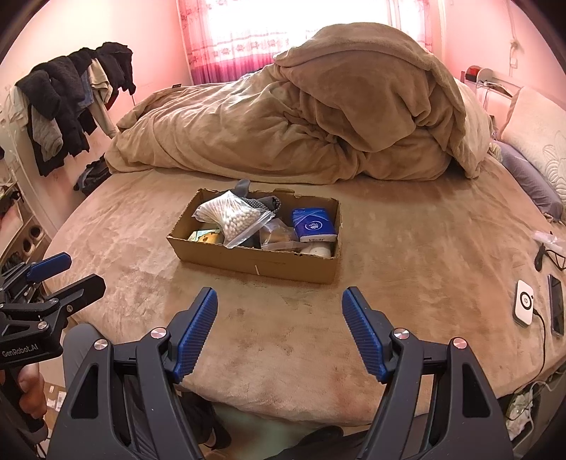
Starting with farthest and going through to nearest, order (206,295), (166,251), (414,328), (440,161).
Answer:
1. (440,161)
2. (166,251)
3. (414,328)
4. (206,295)

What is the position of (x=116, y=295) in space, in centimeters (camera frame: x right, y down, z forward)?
(-30.4, 11.8, 31.0)

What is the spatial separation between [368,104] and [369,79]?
51mm

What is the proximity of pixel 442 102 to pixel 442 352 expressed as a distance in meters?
0.475

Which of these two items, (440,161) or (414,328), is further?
(440,161)

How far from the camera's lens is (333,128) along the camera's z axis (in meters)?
0.425

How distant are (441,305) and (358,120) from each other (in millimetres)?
352

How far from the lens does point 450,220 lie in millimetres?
376

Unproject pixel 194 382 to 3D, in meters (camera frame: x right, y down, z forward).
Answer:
(-0.116, 0.206, 0.231)

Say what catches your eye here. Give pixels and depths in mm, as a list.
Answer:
- box [258,264]: 298 mm

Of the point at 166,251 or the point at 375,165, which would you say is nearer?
the point at 166,251

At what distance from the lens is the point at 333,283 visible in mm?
308

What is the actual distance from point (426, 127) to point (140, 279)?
27.76 inches

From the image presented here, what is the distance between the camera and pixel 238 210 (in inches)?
11.81

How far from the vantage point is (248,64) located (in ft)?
6.958

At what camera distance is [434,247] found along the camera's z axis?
33.0 cm

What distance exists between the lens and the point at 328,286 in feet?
1.000

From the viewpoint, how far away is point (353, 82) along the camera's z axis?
11.44 inches
